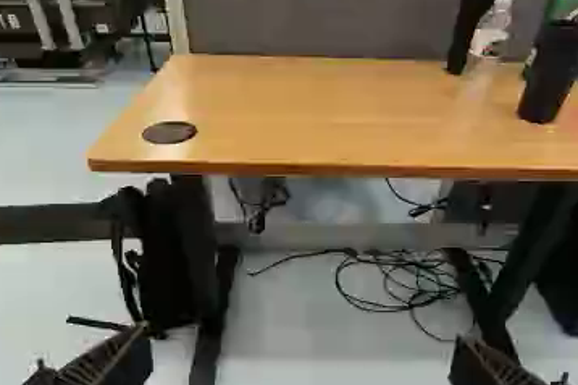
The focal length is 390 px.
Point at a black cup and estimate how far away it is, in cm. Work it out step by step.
Location: (564, 46)
Edges: (533, 61), (575, 79)
Size in the image = sqrt((575 - 533)^2 + (79 - 61)^2) = 46 px
Actual size ≈ 8.1 cm
Depth = focal length * actual size / size in the image = 390 * 8.1 / 46 = 68.7 cm
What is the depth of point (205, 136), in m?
0.671
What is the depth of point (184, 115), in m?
0.738
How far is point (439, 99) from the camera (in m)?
0.819
